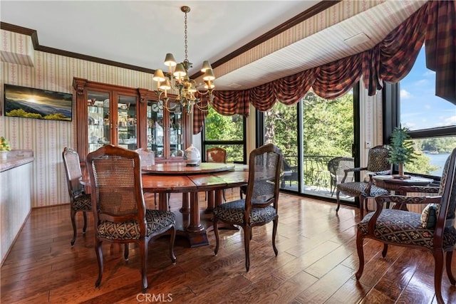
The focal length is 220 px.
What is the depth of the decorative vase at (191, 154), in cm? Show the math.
Edges: (192, 145), (192, 165)
Physical size ≈ 26.1 cm
Size in pixels = 165 − 145 = 20 px
Depth = focal length × physical size ÷ size in pixels = 220 × 26.1 ÷ 20 = 287.1 cm
